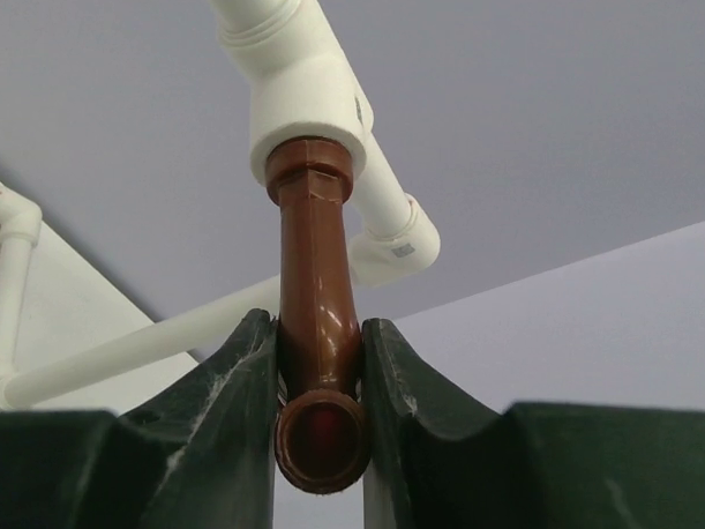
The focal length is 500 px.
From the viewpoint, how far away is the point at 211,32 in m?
0.419

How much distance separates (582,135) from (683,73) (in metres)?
0.099

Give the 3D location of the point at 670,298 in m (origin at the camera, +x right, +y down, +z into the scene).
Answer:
(0.342, 0.037, 0.547)

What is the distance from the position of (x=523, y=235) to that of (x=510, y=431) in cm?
59.1

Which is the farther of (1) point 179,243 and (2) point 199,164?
(1) point 179,243

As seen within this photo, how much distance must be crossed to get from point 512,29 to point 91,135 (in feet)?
1.323

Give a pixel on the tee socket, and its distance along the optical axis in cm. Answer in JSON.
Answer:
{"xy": [305, 98], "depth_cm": 14.7}

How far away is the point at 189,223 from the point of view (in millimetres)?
548

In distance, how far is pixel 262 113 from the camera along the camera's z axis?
0.492 feet

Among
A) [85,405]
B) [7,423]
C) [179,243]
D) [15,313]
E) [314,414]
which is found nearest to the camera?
[7,423]

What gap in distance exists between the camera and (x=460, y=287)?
0.644m

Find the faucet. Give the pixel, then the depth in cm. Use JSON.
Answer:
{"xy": [316, 273], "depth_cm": 12.9}

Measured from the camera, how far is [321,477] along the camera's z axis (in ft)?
0.349

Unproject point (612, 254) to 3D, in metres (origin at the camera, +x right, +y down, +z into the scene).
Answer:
(0.313, -0.012, 0.612)

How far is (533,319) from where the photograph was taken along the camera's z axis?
597mm

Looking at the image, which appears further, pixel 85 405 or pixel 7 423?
pixel 85 405

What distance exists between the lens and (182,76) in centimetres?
44.1

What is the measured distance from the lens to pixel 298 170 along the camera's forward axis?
0.146 metres

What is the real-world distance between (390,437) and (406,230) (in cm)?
18.6
